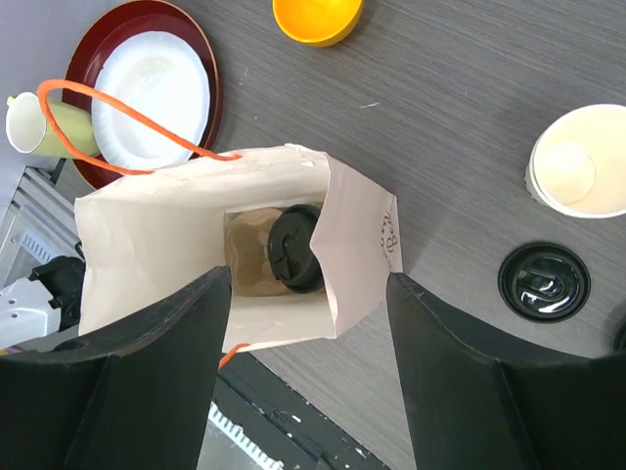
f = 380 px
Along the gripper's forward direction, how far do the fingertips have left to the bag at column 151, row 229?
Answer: 5.8 inches
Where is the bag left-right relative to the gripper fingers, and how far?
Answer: left by 5.8 inches
